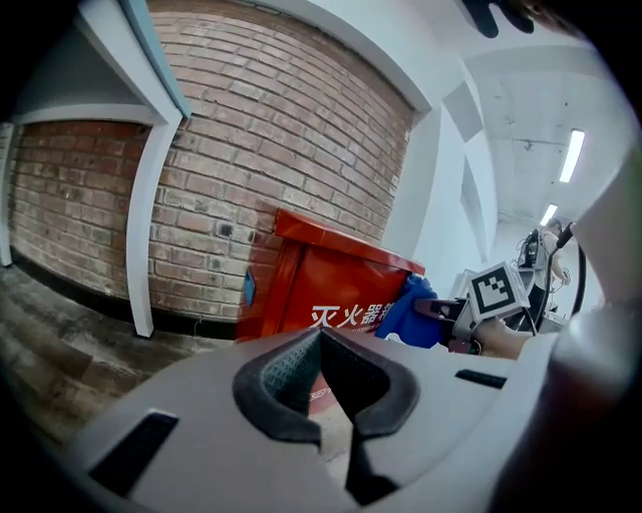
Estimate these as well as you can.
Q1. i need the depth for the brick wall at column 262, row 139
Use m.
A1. Roughly 0.404 m.

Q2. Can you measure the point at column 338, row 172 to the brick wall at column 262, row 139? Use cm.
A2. Roughly 30.7 cm.

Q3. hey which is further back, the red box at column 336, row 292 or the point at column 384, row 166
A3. The point at column 384, row 166.

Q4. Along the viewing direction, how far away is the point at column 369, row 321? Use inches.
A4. Roughly 10.8 in.

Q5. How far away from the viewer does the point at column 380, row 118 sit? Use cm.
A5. Roughly 57.0 cm.

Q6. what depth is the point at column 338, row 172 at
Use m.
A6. Roughly 0.560 m.

